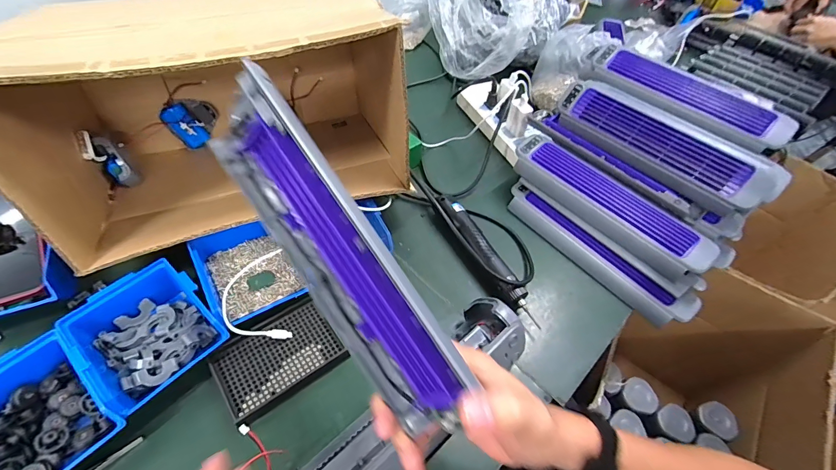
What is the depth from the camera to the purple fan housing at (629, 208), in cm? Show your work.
Edges: (516, 149), (708, 270)
Real size parallel to the image plane ≈ 33.3 cm
Apparent size = √((708 - 516)² + (270 - 149)²) = 227 px
Focal length ≈ 380 px
Depth = focal length · real size / apparent size = 380 · 33.3 / 227 = 55.7 cm
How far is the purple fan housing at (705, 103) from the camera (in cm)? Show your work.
Edges: (591, 55), (788, 143)
Real size parallel to the image plane ≈ 33.9 cm
Apparent size = √((788 - 591)² + (143 - 55)²) = 216 px
Depth = focal length · real size / apparent size = 380 · 33.9 / 216 = 59.6 cm
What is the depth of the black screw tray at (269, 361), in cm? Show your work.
Edges: (223, 395), (328, 324)
Real size parallel to the image plane ≈ 14.6 cm
Apparent size = √((328 - 223)² + (395 - 324)²) = 127 px
Depth = focal length · real size / apparent size = 380 · 14.6 / 127 = 43.7 cm
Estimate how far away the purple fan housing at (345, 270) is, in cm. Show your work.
Edges: (234, 104), (455, 427)
Real size parallel to the image plane ≈ 26.6 cm
Apparent size = √((455 - 234)² + (427 - 104)²) = 391 px
Depth = focal length · real size / apparent size = 380 · 26.6 / 391 = 25.9 cm
